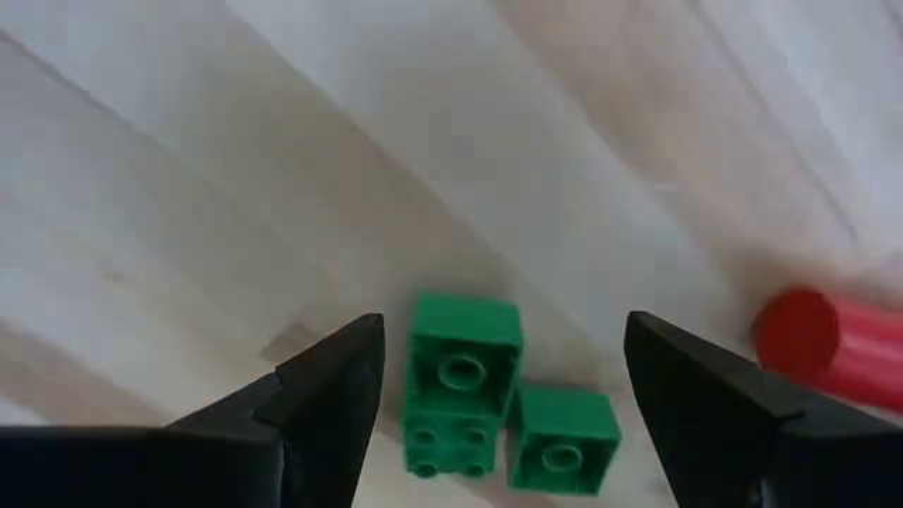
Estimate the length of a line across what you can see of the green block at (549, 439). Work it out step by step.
True size ≈ 3.5 cm
Edges: (508, 435), (616, 446)
Apparent size = √((616 - 508)² + (446 - 435)²) = 109 px
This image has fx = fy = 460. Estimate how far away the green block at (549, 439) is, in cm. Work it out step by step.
Distance = focal length · true size / apparent size = 460 · 3.5 / 109 = 14.8 cm
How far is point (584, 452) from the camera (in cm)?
15.0
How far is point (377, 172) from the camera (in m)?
0.130
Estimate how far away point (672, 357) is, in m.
0.085
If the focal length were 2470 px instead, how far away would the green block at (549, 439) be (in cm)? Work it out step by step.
Distance = focal length · true size / apparent size = 2470 · 3.5 / 109 = 79.3 cm
